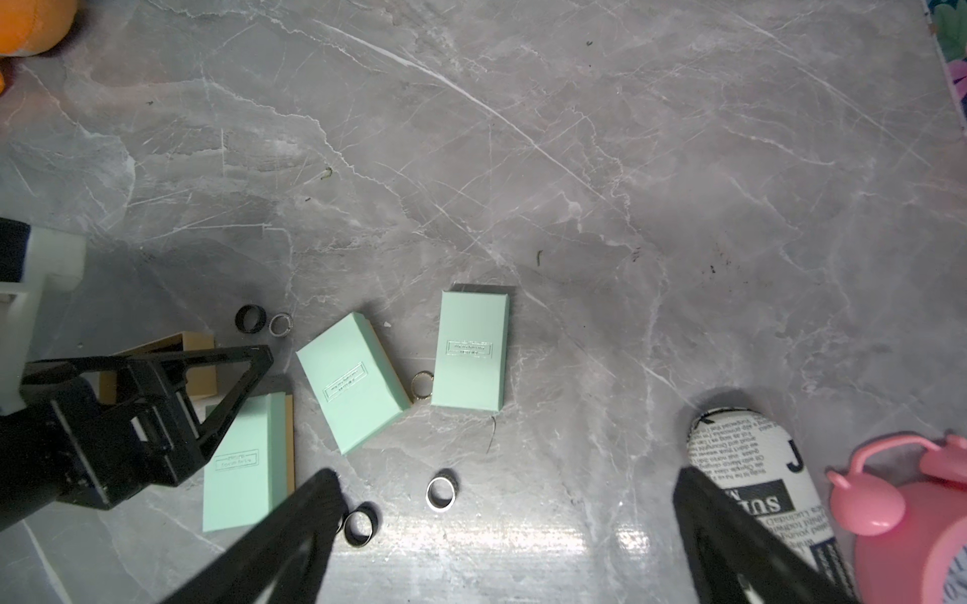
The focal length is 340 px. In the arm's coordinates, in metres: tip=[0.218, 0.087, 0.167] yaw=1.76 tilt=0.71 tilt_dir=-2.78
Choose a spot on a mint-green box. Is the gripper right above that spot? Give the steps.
Mint-green box: at (471, 341)
Going straight down, the gripper lands at: (530, 424)
Offset right in the picture: about -0.040 m
Offset up in the picture: about 0.055 m
Picture right, in the arm's axes = (cos(yaw), sin(yaw)) = (cos(1.76), sin(1.76)) = (-0.188, 0.982)
Picture up, in the arm's axes = (-sin(yaw), cos(yaw)) = (-0.982, -0.188)
Move = offset right * picture right + offset up * picture up = -0.040 * (-0.188, 0.982) + 0.055 * (-0.982, -0.188) = (-0.046, -0.050) m
New position = tip + move = (0.218, 0.087) + (-0.046, -0.050) = (0.172, 0.037) m
Distance to move = sqrt((-0.046)^2 + (-0.050)^2) = 0.068 m
Lined up (within 0.02 m)? 0.068 >= 0.02, so no
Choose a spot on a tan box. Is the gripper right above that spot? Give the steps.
Tan box: at (189, 338)
Going straight down, the gripper lands at: (530, 424)
Offset right in the picture: about -0.274 m
Offset up in the picture: about 0.057 m
Picture right, in the arm's axes = (cos(yaw), sin(yaw)) = (cos(1.76), sin(1.76)) = (-0.188, 0.982)
Picture up, in the arm's axes = (-sin(yaw), cos(yaw)) = (-0.982, -0.188)
Move = offset right * picture right + offset up * picture up = -0.274 * (-0.188, 0.982) + 0.057 * (-0.982, -0.188) = (-0.004, -0.280) m
New position = tip + move = (0.218, 0.087) + (-0.004, -0.280) = (0.214, -0.193) m
Distance to move = sqrt((-0.004)^2 + (-0.280)^2) = 0.280 m
Lined up (within 0.02 m)? 0.280 >= 0.02, so no
